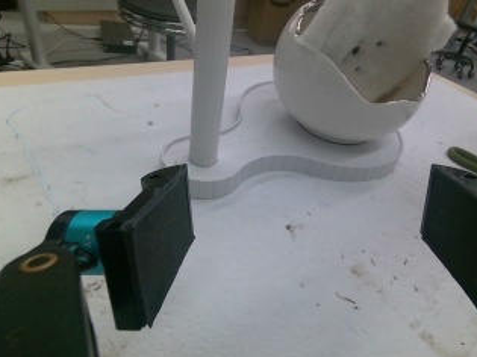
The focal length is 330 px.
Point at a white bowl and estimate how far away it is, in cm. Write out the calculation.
Pixel: (349, 120)
Opposite edges: (277, 46), (408, 119)
Apparent size = sqrt((408 - 277)^2 + (119 - 46)^2) = 150 px
True size: about 12.3 cm
Distance = focal length * true size / apparent size = 330 * 12.3 / 150 = 27.1 cm
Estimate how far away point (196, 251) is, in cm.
19.2
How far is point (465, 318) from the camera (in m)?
0.20
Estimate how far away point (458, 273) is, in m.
0.09
